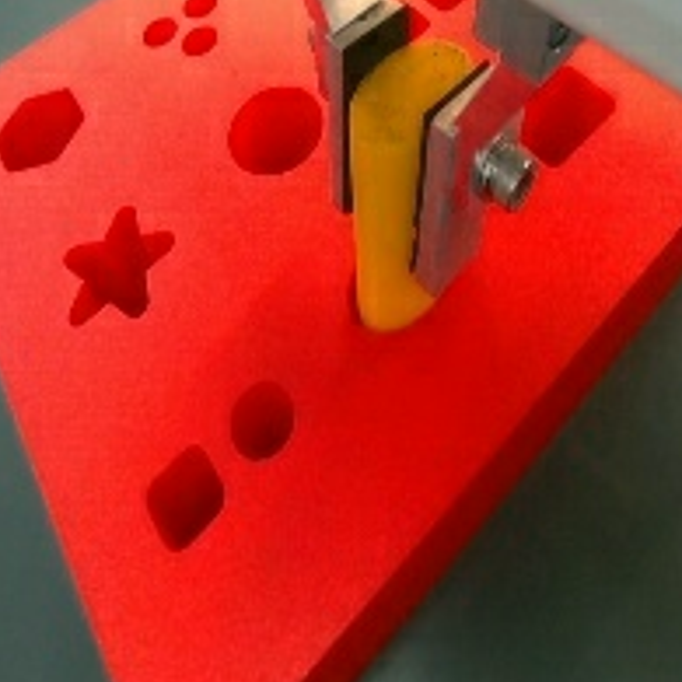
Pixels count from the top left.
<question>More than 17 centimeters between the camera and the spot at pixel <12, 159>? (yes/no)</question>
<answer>Yes</answer>
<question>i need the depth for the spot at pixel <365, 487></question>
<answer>Approximately 14 centimeters</answer>
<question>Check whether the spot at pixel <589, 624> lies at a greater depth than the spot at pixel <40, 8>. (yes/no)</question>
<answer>No</answer>
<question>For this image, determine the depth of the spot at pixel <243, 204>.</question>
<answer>Approximately 19 centimeters</answer>
